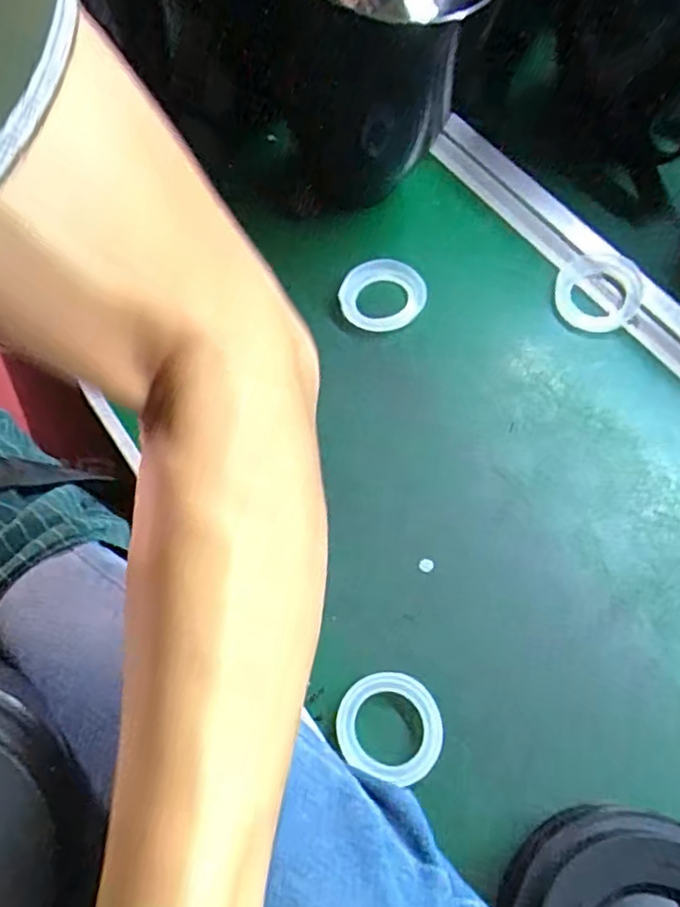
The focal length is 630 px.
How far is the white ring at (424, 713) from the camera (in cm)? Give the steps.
Opposite edges: (394, 672), (395, 786)
True span: about 6.3 cm
Span in the image = sqrt((395 - 394)^2 + (786 - 672)^2) = 114 px
Depth = focal length * true span / span in the image = 630 * 6.3 / 114 = 34.8 cm
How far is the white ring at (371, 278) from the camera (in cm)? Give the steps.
Opposite edges: (336, 296), (427, 296)
True span: about 6.5 cm
Span in the image = 427 - 336 = 91 px
Depth = focal length * true span / span in the image = 630 * 6.5 / 91 = 45.0 cm
